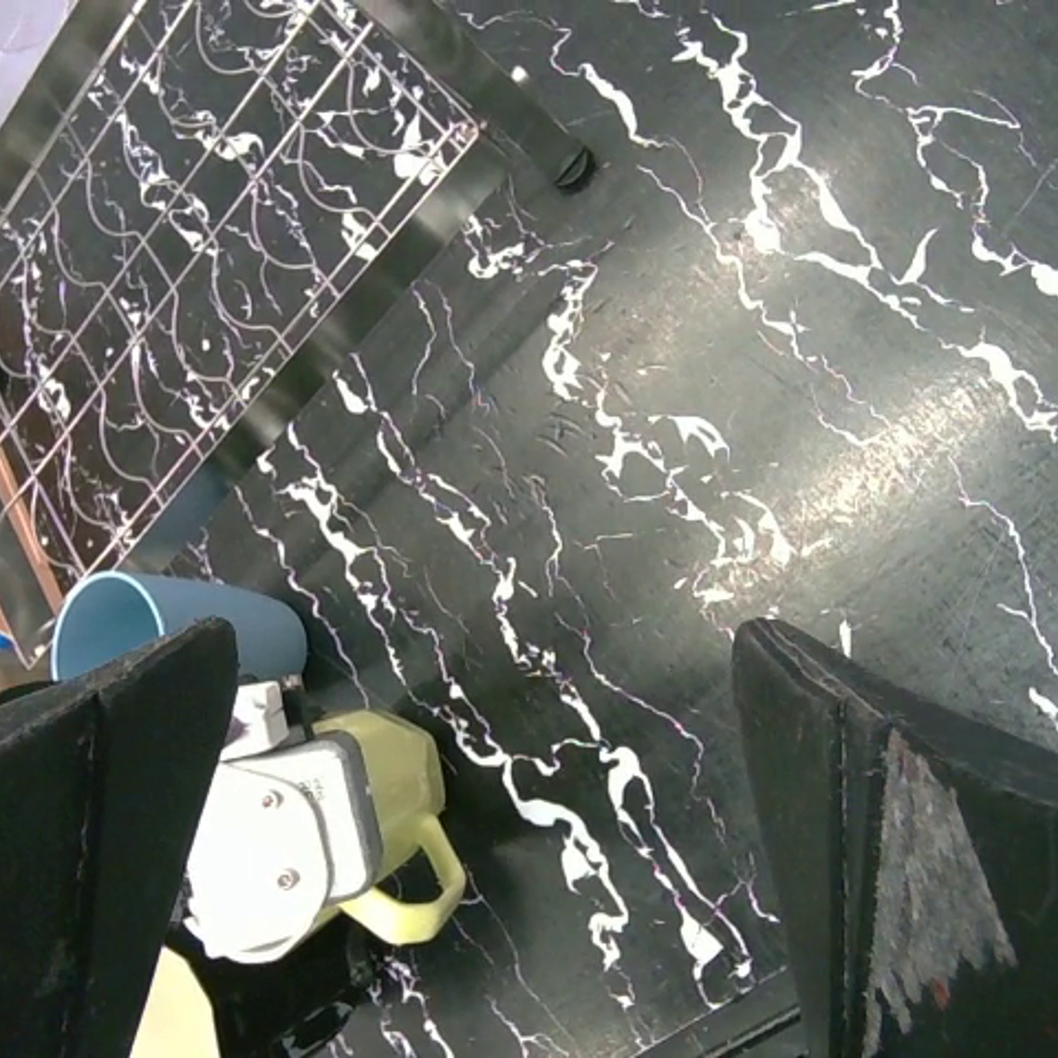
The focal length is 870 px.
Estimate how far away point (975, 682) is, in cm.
31.8
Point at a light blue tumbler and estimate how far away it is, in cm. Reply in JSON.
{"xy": [115, 616], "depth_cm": 42.3}
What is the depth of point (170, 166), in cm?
54.8
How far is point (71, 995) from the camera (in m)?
0.093
